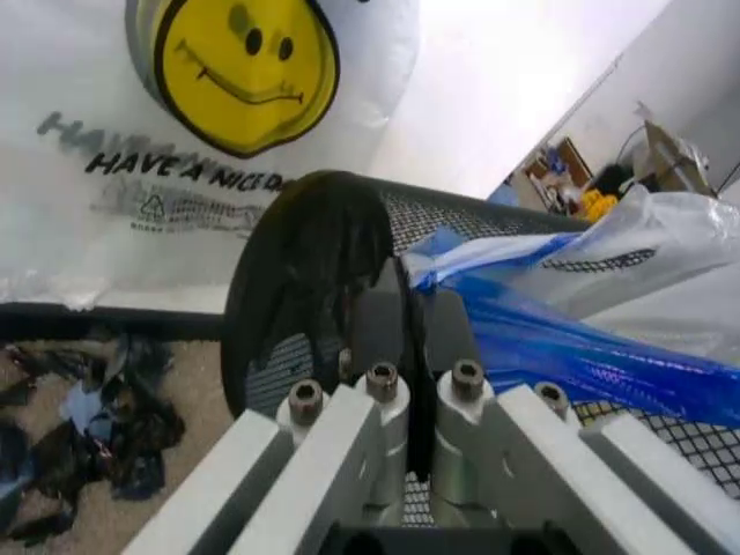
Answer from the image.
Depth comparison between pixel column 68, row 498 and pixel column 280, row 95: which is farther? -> My answer is pixel column 68, row 498.
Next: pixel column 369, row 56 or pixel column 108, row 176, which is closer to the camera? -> Pixel column 108, row 176.
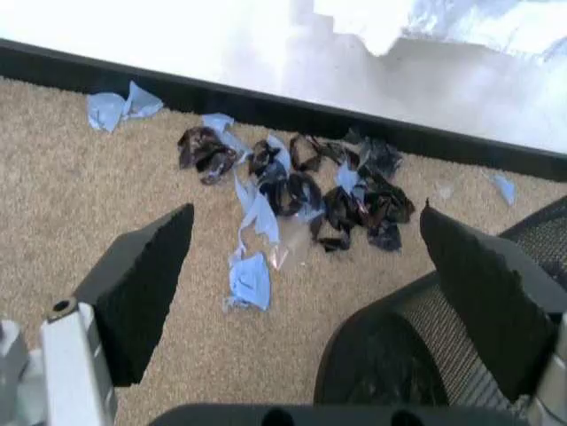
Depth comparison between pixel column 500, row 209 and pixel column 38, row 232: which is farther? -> My answer is pixel column 500, row 209.
